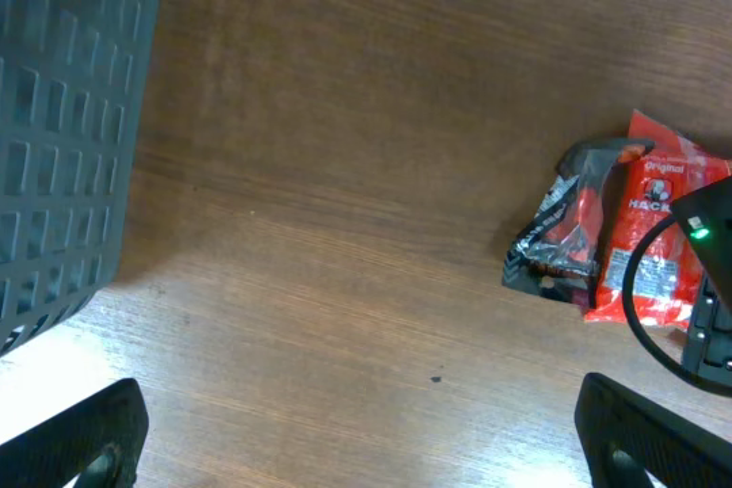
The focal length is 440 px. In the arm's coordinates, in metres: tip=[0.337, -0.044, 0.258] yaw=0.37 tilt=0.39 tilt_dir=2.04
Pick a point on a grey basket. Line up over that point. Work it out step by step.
Grey basket: at (39, 61)
Spot straight below the gripper: (377, 265)
Gap right in the image ≈ -0.173 m
Gap up in the image ≈ 0.119 m
Image right, in the arm's axes = (cos(yaw), sin(yaw)) = (cos(0.37), sin(0.37)) = (0.932, 0.362)
Image up, in the arm's axes = (-sin(yaw), cos(yaw)) = (-0.362, 0.932)
Move = gap right * image right + gap up * image up = -0.173 * (0.932, 0.362) + 0.119 * (-0.362, 0.932) = (-0.204, 0.048) m
Target = tip + move = (0.337, -0.044) + (-0.204, 0.048) = (0.133, 0.004) m
Length of the move = sqrt((-0.204)^2 + 0.048^2) = 0.210 m
Already lined up (within 0.02 m)? 0.210 >= 0.02, so no
